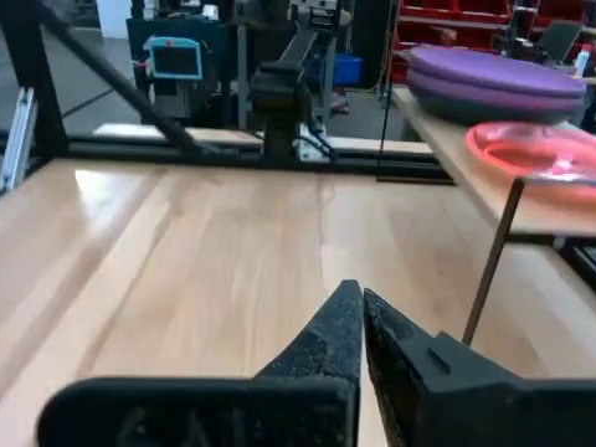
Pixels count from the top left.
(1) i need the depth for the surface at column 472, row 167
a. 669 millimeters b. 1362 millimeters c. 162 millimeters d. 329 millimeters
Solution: d
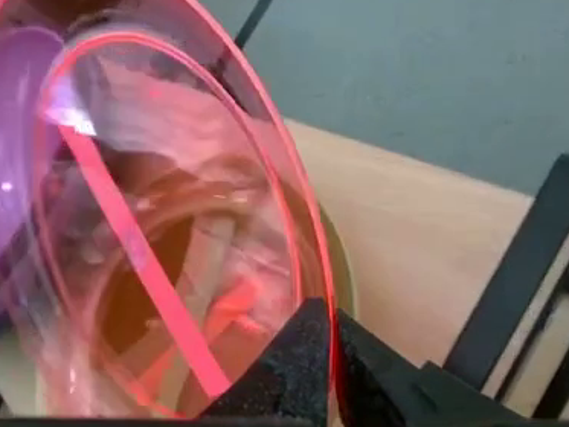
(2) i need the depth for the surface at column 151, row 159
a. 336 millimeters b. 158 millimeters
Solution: b
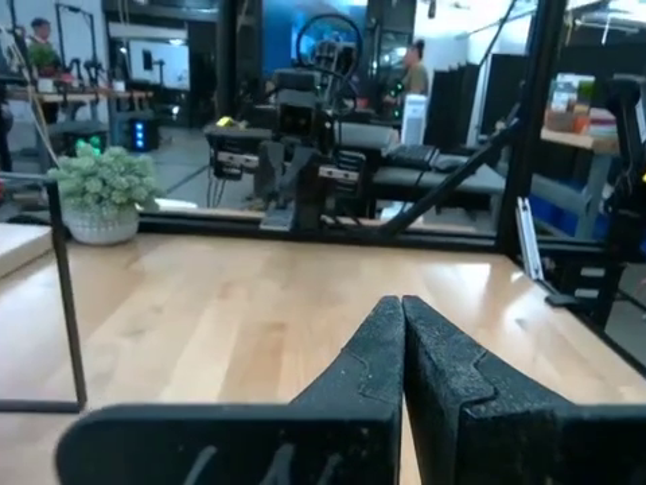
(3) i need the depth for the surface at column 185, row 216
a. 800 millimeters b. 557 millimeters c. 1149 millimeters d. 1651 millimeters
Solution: a
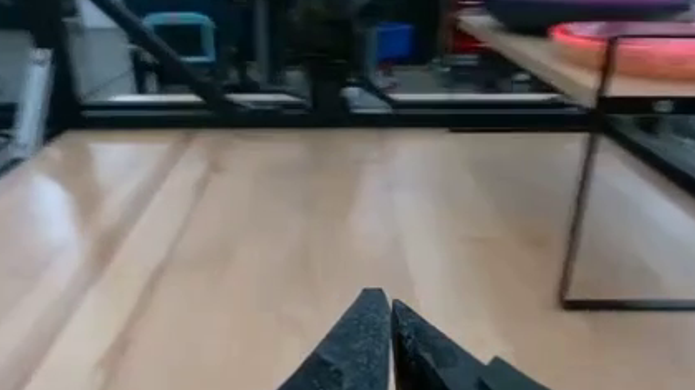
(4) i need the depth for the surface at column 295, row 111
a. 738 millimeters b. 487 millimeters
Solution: a
